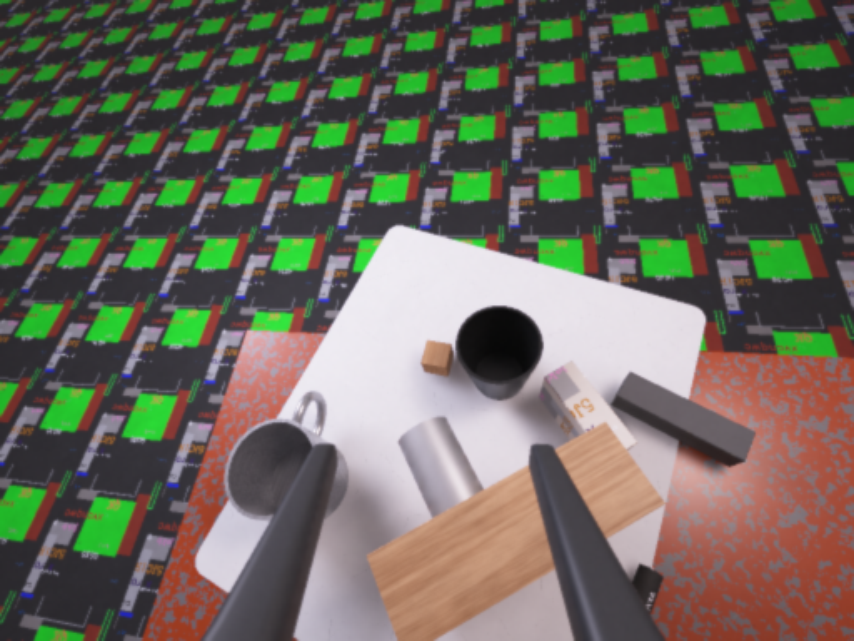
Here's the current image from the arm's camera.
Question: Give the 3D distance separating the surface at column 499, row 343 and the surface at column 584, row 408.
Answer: around 11 centimeters

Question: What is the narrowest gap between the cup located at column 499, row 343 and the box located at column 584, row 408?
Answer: around 1 centimeter

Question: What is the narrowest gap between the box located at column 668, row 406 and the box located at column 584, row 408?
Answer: around 2 centimeters

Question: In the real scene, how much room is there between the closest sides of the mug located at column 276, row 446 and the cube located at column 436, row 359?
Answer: around 10 centimeters

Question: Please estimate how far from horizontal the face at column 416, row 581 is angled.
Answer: around 0 degrees

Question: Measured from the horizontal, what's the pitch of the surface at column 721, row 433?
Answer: around 0 degrees

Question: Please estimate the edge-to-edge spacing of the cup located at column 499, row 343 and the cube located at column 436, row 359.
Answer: around 2 centimeters

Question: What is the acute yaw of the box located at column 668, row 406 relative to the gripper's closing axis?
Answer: around 34 degrees

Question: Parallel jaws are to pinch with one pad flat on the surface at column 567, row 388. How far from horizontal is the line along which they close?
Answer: around 89 degrees

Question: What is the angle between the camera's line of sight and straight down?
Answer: around 29 degrees

